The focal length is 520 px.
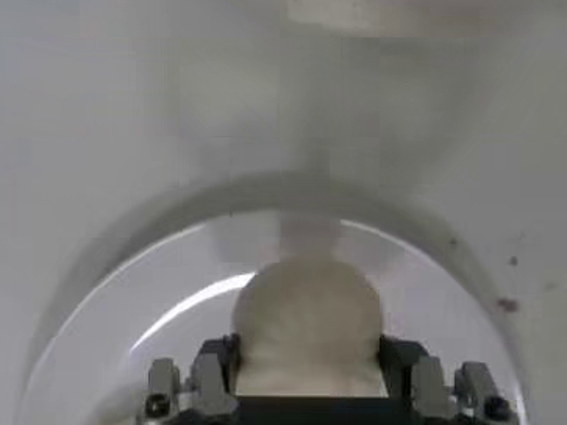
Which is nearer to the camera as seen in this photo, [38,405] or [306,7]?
[38,405]

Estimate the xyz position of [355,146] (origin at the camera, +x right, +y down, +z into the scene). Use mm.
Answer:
(46, -42, 334)

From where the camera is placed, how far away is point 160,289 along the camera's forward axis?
30.0 centimetres

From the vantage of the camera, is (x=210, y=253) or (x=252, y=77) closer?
(x=210, y=253)

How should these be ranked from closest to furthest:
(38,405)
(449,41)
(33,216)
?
1. (38,405)
2. (33,216)
3. (449,41)

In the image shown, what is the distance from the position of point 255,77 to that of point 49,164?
0.448ft

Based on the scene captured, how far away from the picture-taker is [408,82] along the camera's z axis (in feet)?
1.11

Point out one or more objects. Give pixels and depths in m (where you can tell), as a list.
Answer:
- bun [308, 321]
- plate [116, 289]: 0.291 m

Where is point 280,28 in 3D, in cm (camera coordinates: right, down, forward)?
(-0.2, -11.5, 32.9)

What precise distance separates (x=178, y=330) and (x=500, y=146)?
0.786 ft

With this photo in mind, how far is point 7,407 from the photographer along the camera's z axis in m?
0.31

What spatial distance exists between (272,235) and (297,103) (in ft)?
0.29

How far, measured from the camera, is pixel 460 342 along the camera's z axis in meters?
0.32

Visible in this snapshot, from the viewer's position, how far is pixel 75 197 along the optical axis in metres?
0.32

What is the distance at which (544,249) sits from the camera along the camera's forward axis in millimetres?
348

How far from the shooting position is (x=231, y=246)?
11.89 inches

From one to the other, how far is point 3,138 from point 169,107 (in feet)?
0.33

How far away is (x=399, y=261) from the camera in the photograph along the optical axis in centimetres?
31.3
